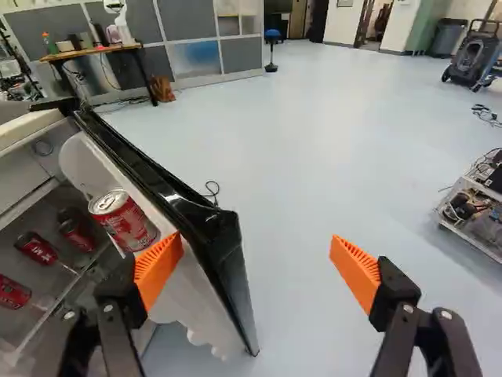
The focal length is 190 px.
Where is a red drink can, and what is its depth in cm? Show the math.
Position in the image: (72, 228)
Opposite edges: (64, 221), (93, 250)
Size in the image = sqrt((93 - 64)^2 + (250 - 221)^2) = 41 px
Actual size: about 11.6 cm
Distance from the camera = focal length * actual size / size in the image = 190 * 11.6 / 41 = 53.8 cm
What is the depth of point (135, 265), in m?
0.128
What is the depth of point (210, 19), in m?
2.886
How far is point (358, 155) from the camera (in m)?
1.668
